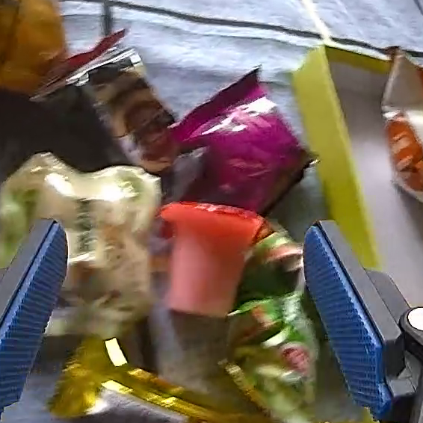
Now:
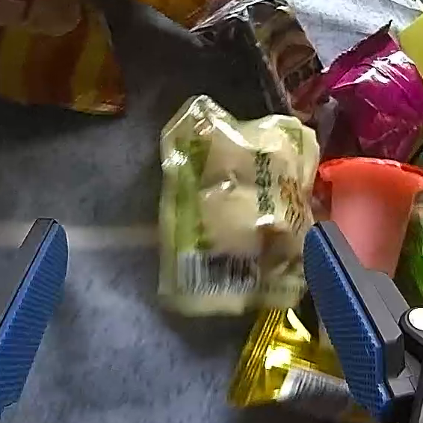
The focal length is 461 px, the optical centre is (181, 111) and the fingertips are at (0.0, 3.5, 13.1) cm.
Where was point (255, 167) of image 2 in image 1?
[78, 213]
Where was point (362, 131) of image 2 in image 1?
[220, 176]
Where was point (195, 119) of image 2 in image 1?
[30, 174]
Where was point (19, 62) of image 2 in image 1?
out of view
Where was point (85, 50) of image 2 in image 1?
out of view
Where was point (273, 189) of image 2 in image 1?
[94, 232]
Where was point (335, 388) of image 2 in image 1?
[146, 412]
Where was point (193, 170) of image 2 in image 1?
[25, 216]
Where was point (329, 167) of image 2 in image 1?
[164, 211]
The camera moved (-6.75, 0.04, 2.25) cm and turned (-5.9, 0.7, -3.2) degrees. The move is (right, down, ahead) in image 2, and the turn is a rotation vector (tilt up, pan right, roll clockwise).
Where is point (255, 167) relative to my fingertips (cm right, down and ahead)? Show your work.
In image 1: (78, 213)
Lens distortion: small
With the camera's turn undone = (78, 213) rotated by (5.9, -0.7, 3.2) degrees = (70, 158)
Disparity in x = 70 - 255 = -185 px
Pixels from centre = 70 - 181 = -111 px
Depth = (focal length * move right - pixels from centre * move ahead) / disparity = (461 * (-6.75) - (-111) * 2.25) / (-185) = (-3111.75 - (-249.75)) / (-185) = -2862 / (-185) = 15.5 cm
Right of the camera = (x - centre x) * depth / focal length = (255 - 181) * 15.5 / 461 = 2.5 cm
Down from the camera = (y - centre y) * depth / focal length = (167 - 111) * 15.5 / 461 = 1.9 cm
From the fingertips = (right, down, depth) - fingertips = (2.5, 1.9, 15.5) - (0.0, 3.5, 13.1) = (2.5, -1.6, 2.4) cm
Would the fingertips close on that exact spot? no
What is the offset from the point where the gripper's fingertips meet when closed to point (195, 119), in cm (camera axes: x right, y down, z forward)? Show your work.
In image 1: (30, 174)
Lens distortion: small
With the camera's turn undone = (30, 174) rotated by (5.9, -0.7, 3.2) degrees = (23, 118)
Disparity in x = 23 - 195 = -172 px
Pixels from centre = 23 - 181 = -158 px
Depth = (focal length * move right - pixels from centre * move ahead) / disparity = (461 * (-6.75) - (-158) * 2.25) / (-172) = (-3111.75 - (-355.5)) / (-172) = -2756.25 / (-172) = 16.0 cm
Right of the camera = (x - centre x) * depth / focal length = (195 - 181) * 16.0 / 461 = 0.5 cm
Down from the camera = (y - centre y) * depth / focal length = (119 - 111) * 16.0 / 461 = 0.3 cm
From the fingertips = (right, down, depth) - fingertips = (0.5, 0.3, 16.0) - (0.0, 3.5, 13.1) = (0.5, -3.2, 2.9) cm
Would the fingertips close on that exact spot? no
